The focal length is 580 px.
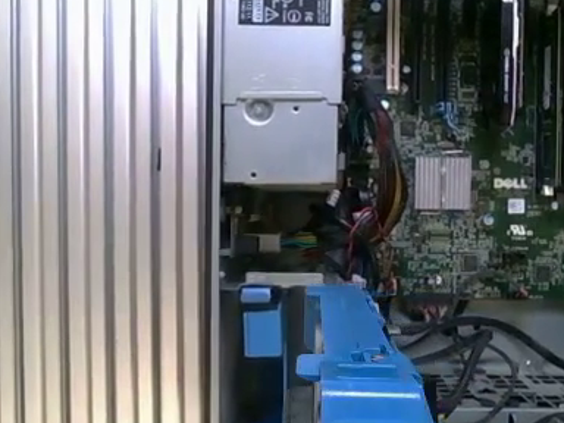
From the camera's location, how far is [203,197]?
19.89 inches

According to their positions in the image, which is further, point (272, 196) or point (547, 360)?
point (547, 360)

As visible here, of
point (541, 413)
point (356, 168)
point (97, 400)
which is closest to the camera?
point (541, 413)

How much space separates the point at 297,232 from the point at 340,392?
1.020ft

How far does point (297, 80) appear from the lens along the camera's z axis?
325mm

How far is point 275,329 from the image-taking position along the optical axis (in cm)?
32.9

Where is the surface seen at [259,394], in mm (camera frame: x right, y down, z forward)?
(-15, 126, 396)

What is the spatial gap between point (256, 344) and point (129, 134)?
0.257 m

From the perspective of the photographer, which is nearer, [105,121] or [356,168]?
[356,168]

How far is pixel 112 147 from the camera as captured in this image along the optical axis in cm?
51.3

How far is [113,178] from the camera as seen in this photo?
0.511 metres

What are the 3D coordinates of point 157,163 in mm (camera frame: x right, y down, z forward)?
(-107, -41, 511)

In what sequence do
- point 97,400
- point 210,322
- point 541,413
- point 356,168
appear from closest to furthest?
1. point 210,322
2. point 541,413
3. point 356,168
4. point 97,400

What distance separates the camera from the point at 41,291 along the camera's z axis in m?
0.513

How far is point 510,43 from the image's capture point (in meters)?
0.393

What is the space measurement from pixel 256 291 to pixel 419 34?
0.261 meters

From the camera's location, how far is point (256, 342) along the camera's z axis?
330mm

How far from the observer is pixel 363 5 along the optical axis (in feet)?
1.535

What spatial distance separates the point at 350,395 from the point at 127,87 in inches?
17.97

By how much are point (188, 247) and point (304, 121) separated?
219 mm

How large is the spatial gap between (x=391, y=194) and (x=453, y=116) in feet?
0.357

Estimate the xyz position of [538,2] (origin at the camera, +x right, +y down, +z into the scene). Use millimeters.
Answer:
(204, -166, 458)

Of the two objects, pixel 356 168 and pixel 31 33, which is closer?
pixel 356 168
